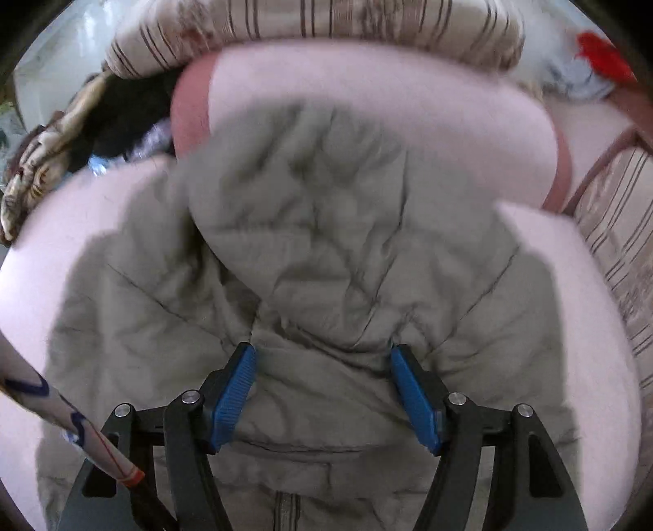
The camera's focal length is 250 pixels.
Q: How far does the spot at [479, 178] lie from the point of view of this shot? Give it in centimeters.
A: Around 33.7 cm.
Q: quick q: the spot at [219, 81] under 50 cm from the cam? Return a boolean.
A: True
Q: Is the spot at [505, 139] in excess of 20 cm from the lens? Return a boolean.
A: True
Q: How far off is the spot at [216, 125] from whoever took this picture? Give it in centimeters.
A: It's roughly 29.4 cm from the lens.
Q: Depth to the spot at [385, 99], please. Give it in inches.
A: It's roughly 10.8 in from the lens.
